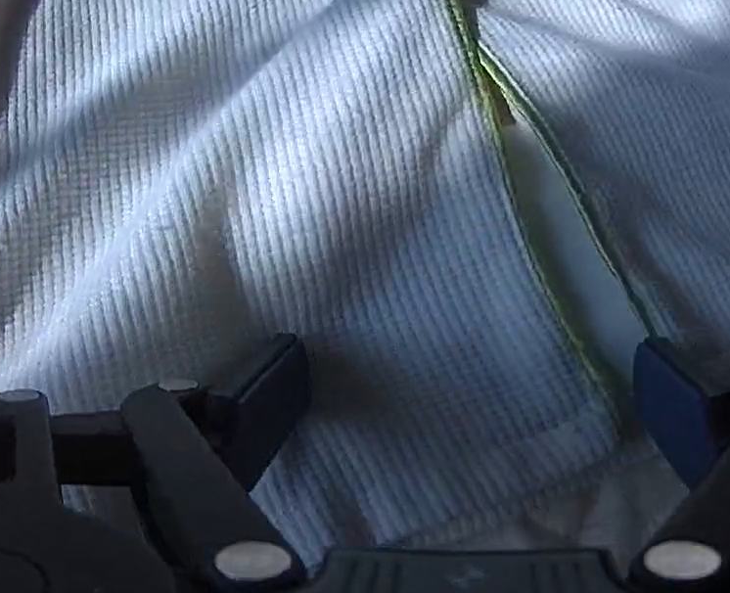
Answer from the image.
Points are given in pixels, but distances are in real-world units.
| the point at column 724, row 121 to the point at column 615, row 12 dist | 5.3 cm |
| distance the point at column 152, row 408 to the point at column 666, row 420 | 8.4 cm |
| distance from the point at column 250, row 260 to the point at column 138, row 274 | 2.6 cm |
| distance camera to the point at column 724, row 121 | 19.8 cm |
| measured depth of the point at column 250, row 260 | 16.6 cm |
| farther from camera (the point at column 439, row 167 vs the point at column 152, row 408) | the point at column 439, row 167 |
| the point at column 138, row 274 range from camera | 16.1 cm |
